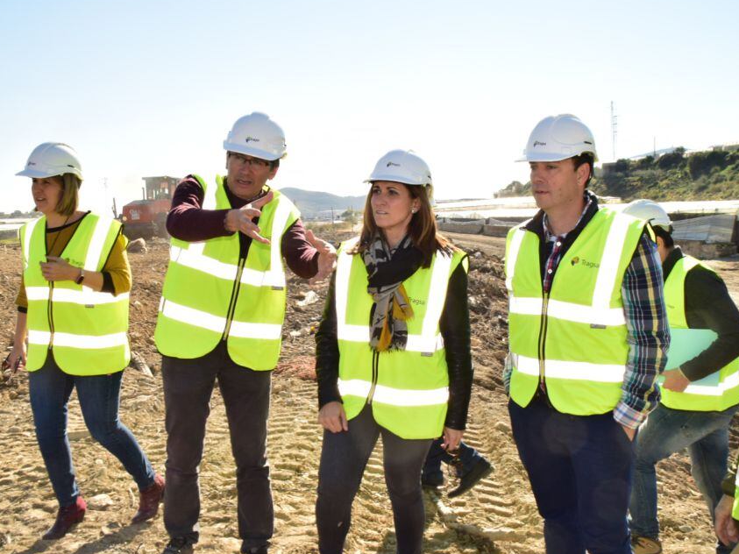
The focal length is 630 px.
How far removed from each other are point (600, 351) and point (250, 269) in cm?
168

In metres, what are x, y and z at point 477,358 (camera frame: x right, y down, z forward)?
(1.40, 1.06, 8.18)

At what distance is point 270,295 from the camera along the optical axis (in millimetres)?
3187

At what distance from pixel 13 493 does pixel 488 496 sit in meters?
3.21

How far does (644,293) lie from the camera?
257 centimetres

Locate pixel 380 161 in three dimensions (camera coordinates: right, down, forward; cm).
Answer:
(5, -52, 285)

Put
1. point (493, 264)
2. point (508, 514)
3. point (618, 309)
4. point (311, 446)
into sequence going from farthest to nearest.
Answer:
point (493, 264)
point (311, 446)
point (508, 514)
point (618, 309)

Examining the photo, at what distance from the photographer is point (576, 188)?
2779 mm

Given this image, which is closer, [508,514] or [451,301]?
[451,301]

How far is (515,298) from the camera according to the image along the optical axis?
9.52ft

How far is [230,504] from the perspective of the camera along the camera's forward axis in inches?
159

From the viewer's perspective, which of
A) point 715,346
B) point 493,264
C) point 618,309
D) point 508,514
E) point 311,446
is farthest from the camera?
point 493,264

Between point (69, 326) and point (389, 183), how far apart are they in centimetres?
197

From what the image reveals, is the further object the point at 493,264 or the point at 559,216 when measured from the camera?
the point at 493,264

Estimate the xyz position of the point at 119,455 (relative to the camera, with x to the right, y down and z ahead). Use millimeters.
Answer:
(-1425, 1019, 3608)

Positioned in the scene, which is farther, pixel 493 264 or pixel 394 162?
pixel 493 264

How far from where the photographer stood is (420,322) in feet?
9.09

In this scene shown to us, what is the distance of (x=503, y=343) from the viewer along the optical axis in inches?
365

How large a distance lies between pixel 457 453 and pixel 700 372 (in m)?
1.77

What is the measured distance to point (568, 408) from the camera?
8.66 feet

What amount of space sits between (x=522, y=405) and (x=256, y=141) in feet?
5.82

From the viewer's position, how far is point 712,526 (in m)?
4.39

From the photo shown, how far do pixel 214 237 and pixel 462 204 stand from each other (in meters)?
56.8
